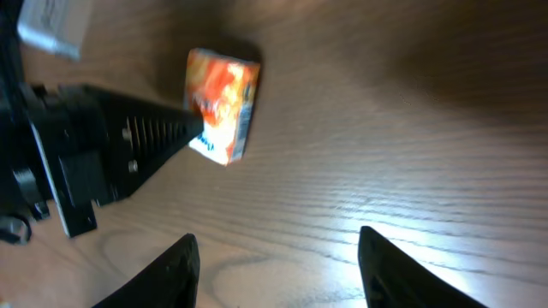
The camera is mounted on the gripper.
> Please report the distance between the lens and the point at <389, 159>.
Roughly 16.4 cm from the viewpoint.
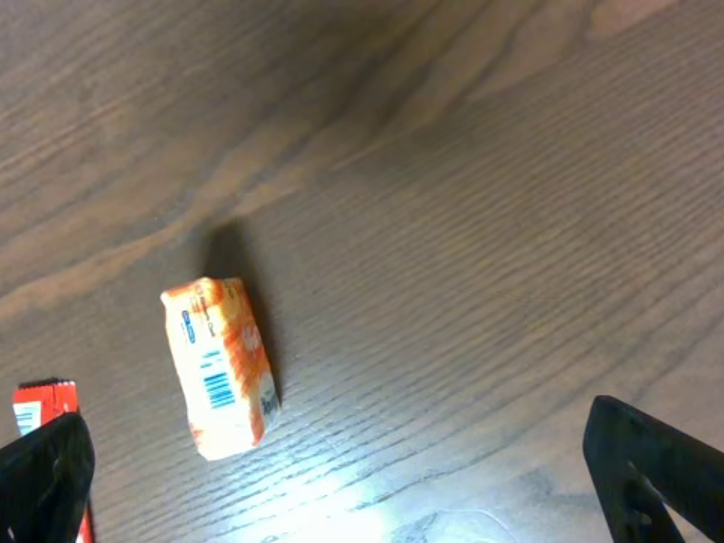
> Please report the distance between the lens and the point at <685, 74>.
Roughly 25.5 cm from the viewpoint.
